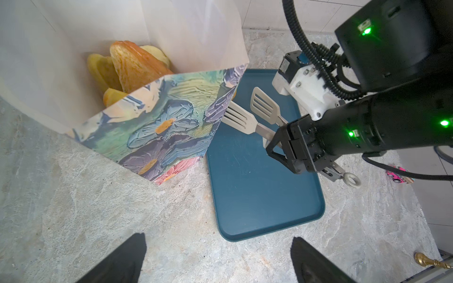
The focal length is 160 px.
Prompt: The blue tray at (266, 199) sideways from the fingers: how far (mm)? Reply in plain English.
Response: Compared with the fingertips, the blue tray at (266, 199) sits off to the side by 113 millimeters right.

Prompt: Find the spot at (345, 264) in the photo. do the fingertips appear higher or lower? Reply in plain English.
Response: The fingertips are higher in the photo.

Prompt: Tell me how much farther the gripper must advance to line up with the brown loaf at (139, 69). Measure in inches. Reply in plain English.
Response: Along the tool axis, the brown loaf at (139, 69) sits beyond the tool tip by 6.3 inches.

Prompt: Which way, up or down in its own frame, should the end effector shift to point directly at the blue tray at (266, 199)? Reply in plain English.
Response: For pointing at the blue tray at (266, 199), the required vertical shift in the gripper frame is down.

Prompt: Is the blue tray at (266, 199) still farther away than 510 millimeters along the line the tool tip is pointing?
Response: No.

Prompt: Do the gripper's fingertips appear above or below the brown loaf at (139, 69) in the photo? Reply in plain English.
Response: The gripper's fingertips appear below the brown loaf at (139, 69) in the photo.

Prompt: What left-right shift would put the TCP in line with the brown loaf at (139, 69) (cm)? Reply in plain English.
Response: Seen from the wrist camera, the brown loaf at (139, 69) is offset from the fingertips by 9.7 centimeters left.

